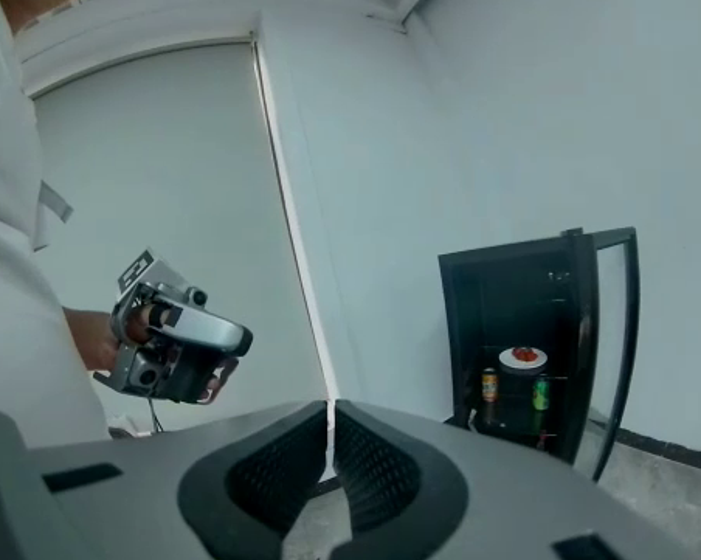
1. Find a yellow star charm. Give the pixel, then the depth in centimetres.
can't see any yellow star charm
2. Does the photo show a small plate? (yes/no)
yes
